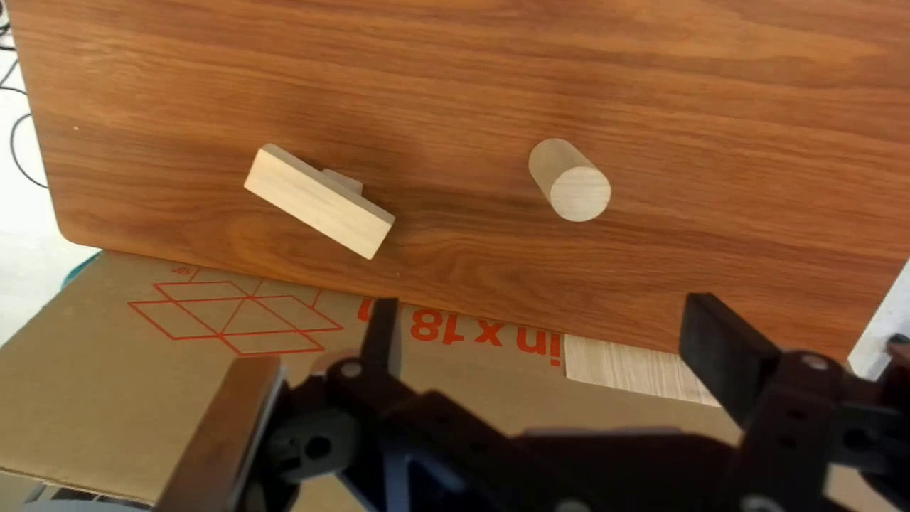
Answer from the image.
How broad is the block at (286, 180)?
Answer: Looks like 3.3 centimetres.
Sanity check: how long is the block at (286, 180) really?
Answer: Somewhere around 9.0 centimetres.
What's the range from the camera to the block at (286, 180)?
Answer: 31.4 centimetres from the camera.
